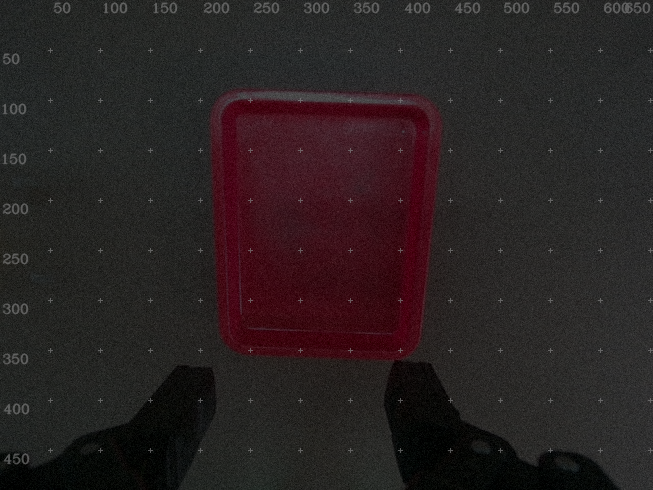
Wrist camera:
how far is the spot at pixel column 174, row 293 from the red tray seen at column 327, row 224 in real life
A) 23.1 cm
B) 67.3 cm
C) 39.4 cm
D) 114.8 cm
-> A)
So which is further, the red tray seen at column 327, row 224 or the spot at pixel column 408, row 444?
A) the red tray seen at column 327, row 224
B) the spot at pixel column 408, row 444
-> A)
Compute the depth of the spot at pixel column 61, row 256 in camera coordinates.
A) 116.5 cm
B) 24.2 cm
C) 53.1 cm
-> C)
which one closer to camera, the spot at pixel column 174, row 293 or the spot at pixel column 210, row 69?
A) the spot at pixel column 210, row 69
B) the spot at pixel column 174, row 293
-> A)
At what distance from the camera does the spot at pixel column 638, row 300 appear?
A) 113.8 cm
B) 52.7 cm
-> B)
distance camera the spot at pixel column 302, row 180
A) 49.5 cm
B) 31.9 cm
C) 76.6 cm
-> A)
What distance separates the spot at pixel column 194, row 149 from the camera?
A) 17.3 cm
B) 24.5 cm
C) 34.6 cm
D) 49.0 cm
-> D)
